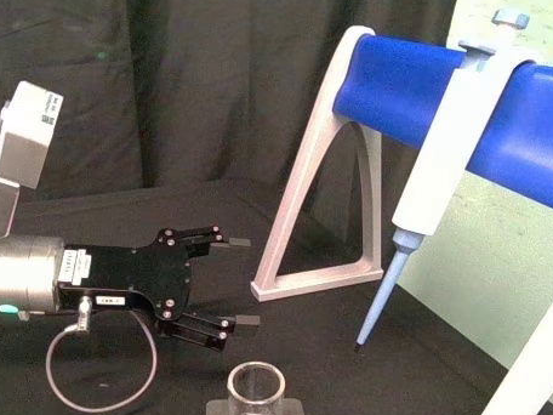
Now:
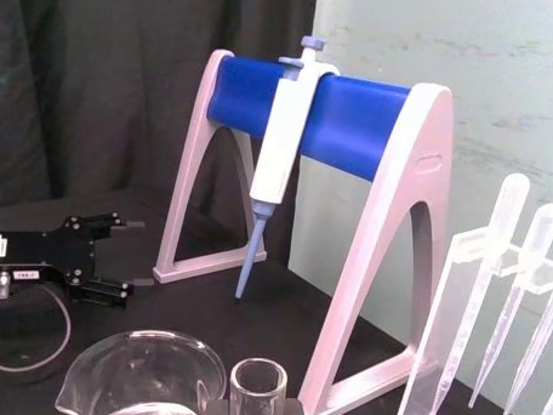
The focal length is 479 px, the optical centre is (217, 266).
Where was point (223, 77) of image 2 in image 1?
[359, 61]
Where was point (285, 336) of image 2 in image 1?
[409, 387]
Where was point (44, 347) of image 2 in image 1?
[125, 375]
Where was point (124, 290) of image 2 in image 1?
[223, 329]
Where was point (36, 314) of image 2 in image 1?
[120, 330]
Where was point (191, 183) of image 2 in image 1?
[306, 187]
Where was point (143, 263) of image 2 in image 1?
[240, 277]
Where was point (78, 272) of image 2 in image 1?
[170, 303]
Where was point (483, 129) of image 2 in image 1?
out of view
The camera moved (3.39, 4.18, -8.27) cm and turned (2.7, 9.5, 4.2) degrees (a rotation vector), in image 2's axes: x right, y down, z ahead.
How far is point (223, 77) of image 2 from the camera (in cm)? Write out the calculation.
Match in image 1: (359, 61)
Lens distortion: small
Without the rotation = (359, 61) rotated by (-2.7, -9.5, -4.2) degrees = (261, 87)
Parallax in x = 261 - 223 = 38 px
Pixels from centre = 261 - 217 = 44 px
Depth = (focal length * move right - pixels from centre * move ahead) / parallax = (479 * 3.39 - 44 * (-8.27)) / 38 = (1623.81 - (-363.88)) / 38 = 1987.69 / 38 = 52.3 cm
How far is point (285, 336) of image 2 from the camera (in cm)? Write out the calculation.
Match in image 1: (409, 387)
Lens distortion: small
Without the rotation = (409, 387) rotated by (-2.7, -9.5, -4.2) degrees = (332, 393)
Parallax in y = 393 - 336 = 57 px
Pixels from centre = 393 - 266 = 127 px
Depth = (focal length * move down - pixels from centre * move ahead) / parallax = (479 * 4.18 - 127 * (-8.27)) / 57 = (2002.22 - (-1050.29)) / 57 = 3052.51 / 57 = 53.6 cm
